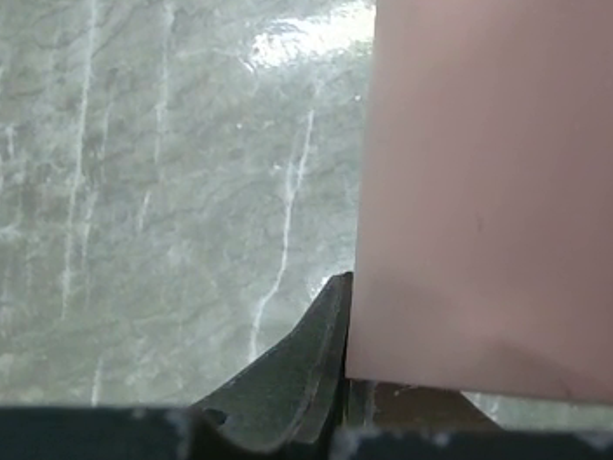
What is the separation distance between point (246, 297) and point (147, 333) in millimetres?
55

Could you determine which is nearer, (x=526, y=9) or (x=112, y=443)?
(x=112, y=443)

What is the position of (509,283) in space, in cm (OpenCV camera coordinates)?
(3.1, 0.8, 10.2)

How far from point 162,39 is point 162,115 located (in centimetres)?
3.4

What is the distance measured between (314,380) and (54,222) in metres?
0.282

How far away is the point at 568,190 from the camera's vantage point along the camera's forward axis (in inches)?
3.94

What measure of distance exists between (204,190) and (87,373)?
0.114m

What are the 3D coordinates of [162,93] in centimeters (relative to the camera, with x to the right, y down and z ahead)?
(-6.4, -6.2, 31.8)

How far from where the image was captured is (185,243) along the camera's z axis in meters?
0.330

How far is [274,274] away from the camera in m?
0.323

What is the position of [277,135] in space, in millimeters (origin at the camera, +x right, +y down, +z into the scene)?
(-12, -43, 310)

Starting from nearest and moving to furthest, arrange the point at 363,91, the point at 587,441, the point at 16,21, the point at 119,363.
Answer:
the point at 587,441 < the point at 363,91 < the point at 16,21 < the point at 119,363

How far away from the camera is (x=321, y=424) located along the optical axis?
0.074 m

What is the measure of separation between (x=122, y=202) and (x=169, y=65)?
69 mm

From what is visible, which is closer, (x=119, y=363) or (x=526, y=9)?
(x=526, y=9)

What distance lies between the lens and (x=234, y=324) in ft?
1.091

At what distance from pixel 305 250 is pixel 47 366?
148 mm

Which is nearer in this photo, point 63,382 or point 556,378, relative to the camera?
point 556,378

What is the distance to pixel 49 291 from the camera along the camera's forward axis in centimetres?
35.1

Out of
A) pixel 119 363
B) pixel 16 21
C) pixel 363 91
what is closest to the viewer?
pixel 363 91

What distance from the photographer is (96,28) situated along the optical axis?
0.319 meters

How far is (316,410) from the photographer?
79 mm

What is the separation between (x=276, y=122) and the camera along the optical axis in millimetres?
309
